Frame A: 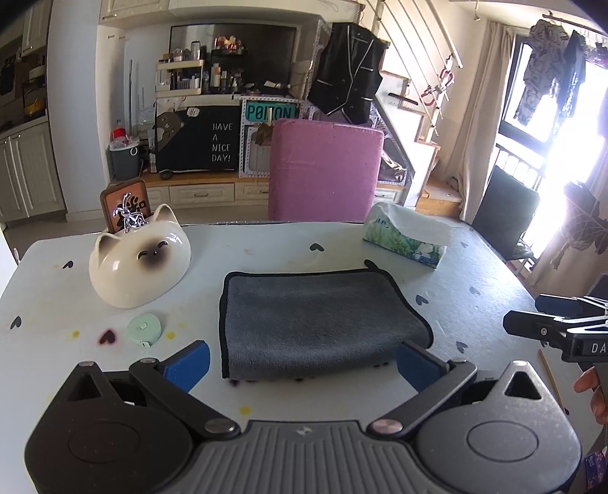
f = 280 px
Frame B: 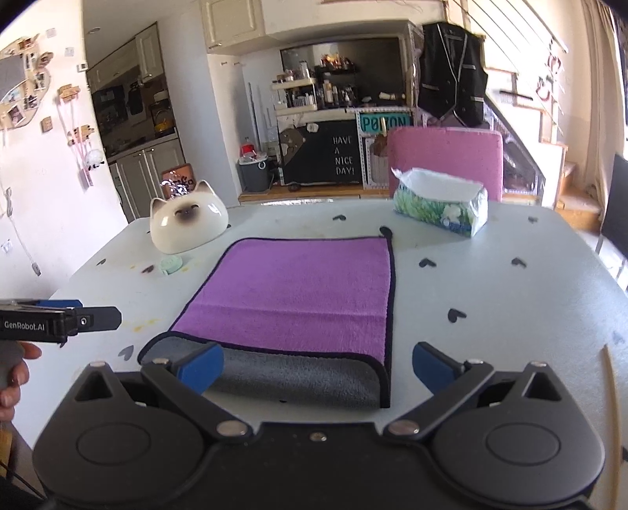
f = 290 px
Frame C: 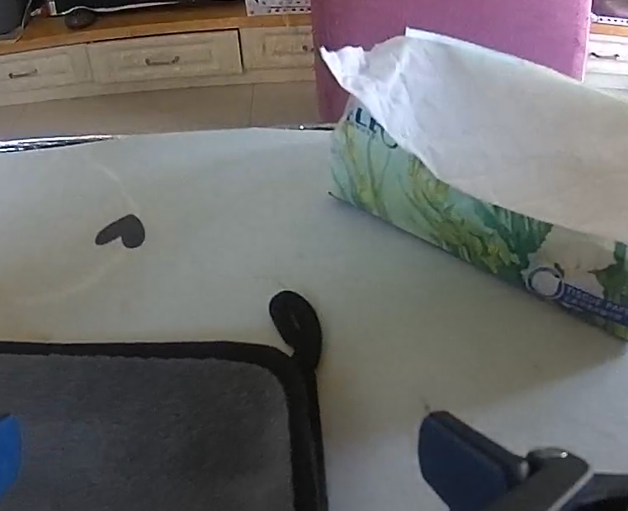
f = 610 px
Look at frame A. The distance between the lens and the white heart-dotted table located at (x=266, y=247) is 20.6 inches.
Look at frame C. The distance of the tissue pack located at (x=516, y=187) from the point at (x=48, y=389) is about 7.9 inches.
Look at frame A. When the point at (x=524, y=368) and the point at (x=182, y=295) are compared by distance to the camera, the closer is the point at (x=524, y=368).
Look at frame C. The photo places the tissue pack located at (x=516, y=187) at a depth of 8.9 inches.
